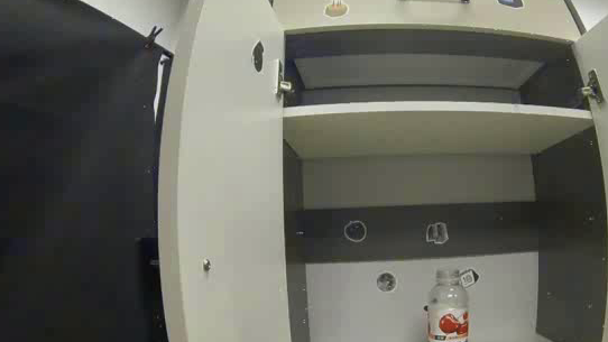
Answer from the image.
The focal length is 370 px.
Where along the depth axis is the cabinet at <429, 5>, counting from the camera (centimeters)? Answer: 45.6cm.
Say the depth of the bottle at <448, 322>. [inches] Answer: 16.3in.
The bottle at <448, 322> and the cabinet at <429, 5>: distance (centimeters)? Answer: 51.0cm.
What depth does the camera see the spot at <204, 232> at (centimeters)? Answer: 22.0cm.
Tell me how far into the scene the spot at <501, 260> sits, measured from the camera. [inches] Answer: 23.5in.
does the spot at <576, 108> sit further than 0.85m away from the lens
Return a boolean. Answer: False
